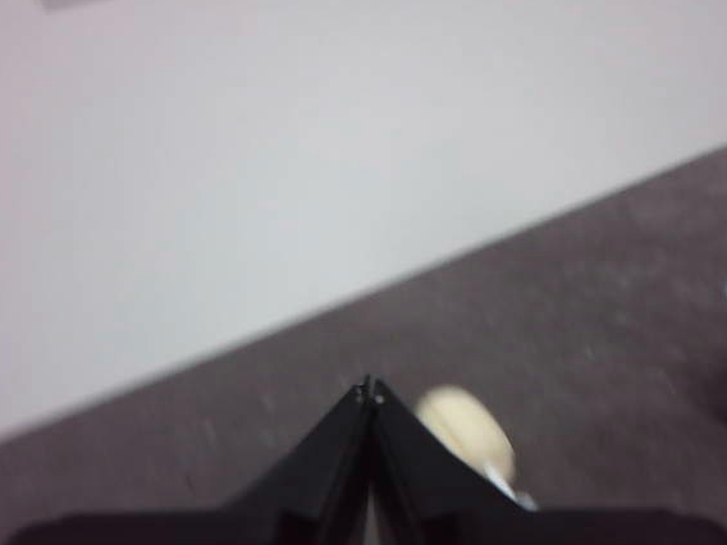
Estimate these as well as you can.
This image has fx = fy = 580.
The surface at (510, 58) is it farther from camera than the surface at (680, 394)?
yep
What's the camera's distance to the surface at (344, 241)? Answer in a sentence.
Seen from the camera, the surface at (344, 241) lies at a depth of 81.4 cm.
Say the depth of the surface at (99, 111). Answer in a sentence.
From the lens, the surface at (99, 111) is about 67.0 cm away.
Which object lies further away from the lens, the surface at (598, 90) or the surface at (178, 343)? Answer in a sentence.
Comparing the surface at (598, 90) with the surface at (178, 343), the object at greater depth is the surface at (598, 90).
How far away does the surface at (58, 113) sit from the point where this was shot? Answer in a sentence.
The distance from the camera to the surface at (58, 113) is 65.6 cm.
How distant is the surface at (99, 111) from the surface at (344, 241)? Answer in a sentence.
The real-world distance between the surface at (344, 241) and the surface at (99, 111) is approximately 33.9 cm.
